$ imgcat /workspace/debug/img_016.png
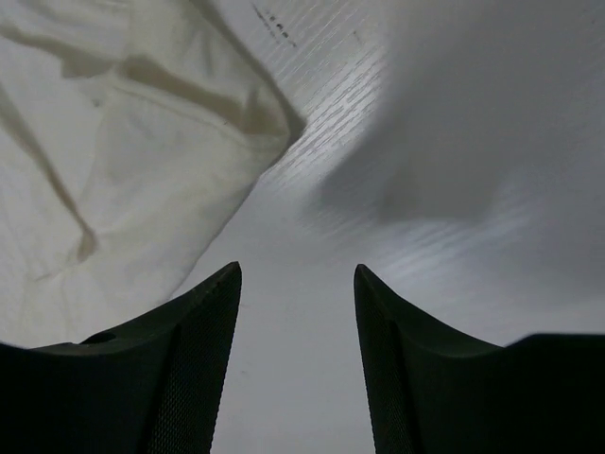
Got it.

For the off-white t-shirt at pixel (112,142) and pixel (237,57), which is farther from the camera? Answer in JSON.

{"result": "off-white t-shirt at pixel (112,142)"}

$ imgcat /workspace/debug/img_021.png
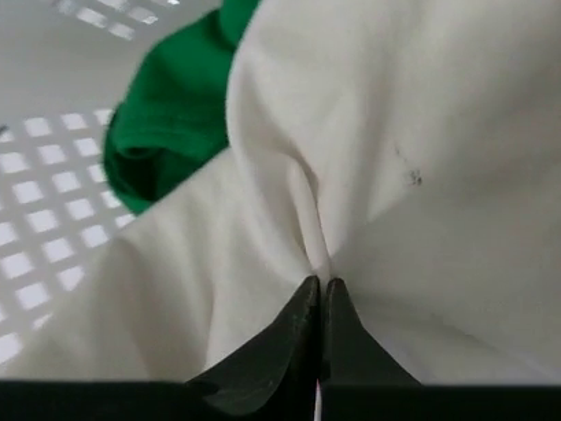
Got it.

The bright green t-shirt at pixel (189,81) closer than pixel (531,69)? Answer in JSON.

{"result": false}

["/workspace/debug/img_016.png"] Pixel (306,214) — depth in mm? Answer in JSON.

{"result_mm": 174}

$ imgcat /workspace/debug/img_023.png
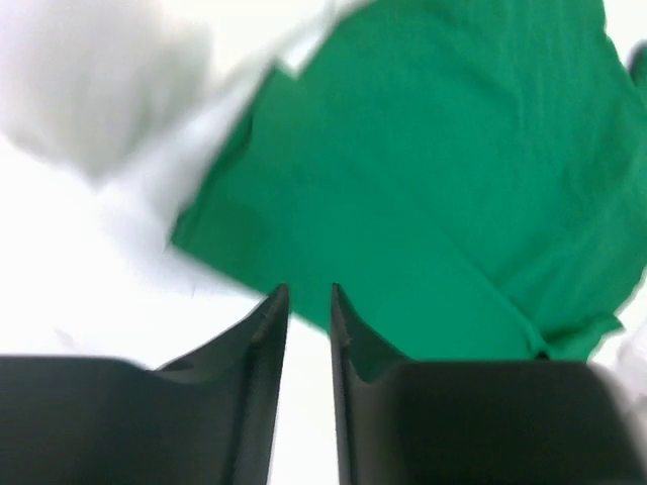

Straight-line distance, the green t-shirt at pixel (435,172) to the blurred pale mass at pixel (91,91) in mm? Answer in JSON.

{"result_mm": 211}

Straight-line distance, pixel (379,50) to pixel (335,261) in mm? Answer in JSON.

{"result_mm": 131}

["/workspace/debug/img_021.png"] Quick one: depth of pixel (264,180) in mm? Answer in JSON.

{"result_mm": 153}

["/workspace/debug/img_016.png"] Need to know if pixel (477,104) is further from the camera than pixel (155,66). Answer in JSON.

{"result": false}

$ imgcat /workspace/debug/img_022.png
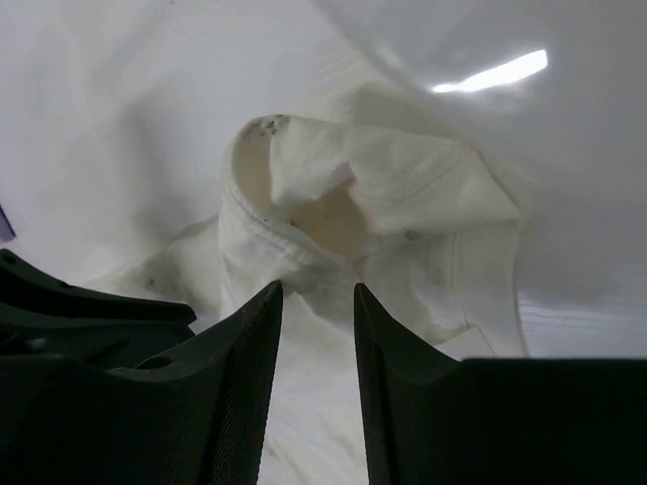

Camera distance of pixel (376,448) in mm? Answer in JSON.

{"result_mm": 82}

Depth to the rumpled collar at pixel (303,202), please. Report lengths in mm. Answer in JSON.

{"result_mm": 136}

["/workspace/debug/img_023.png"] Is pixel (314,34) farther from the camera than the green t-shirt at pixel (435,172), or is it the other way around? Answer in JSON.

{"result": "green t-shirt at pixel (435,172)"}

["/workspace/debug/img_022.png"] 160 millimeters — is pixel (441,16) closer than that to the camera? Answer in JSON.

{"result": true}

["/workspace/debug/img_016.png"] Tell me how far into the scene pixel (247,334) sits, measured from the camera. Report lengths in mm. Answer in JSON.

{"result_mm": 246}

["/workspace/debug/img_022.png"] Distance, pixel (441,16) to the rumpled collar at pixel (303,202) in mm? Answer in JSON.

{"result_mm": 71}

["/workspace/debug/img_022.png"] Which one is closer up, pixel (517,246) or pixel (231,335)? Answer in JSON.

{"result": "pixel (231,335)"}

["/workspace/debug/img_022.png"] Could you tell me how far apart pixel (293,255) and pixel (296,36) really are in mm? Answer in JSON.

{"result_mm": 83}

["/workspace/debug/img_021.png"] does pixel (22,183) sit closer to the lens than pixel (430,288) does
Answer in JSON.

{"result": false}

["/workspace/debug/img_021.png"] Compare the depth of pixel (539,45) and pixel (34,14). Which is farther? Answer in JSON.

{"result": "pixel (34,14)"}

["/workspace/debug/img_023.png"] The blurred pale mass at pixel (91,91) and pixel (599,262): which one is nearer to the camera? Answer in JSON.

{"result": "blurred pale mass at pixel (91,91)"}

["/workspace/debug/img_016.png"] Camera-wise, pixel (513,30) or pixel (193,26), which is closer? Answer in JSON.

{"result": "pixel (513,30)"}

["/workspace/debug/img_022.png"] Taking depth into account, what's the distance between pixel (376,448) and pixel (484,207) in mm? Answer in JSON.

{"result_mm": 77}

